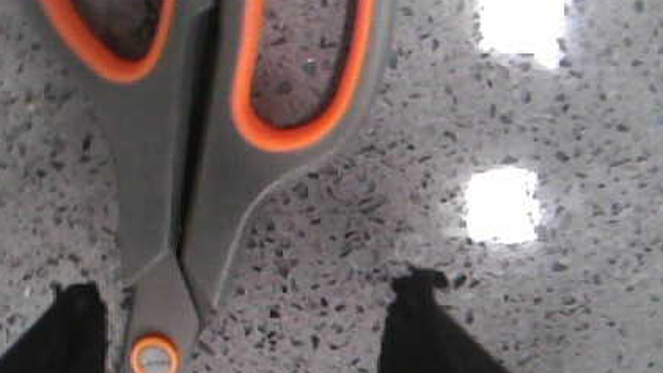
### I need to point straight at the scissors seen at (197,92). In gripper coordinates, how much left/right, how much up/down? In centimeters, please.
Move the gripper 0.9 centimeters to the left and 2.2 centimeters up.

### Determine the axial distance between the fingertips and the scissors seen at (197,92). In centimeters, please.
5.3 centimeters or so.

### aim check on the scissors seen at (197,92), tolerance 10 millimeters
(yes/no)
no

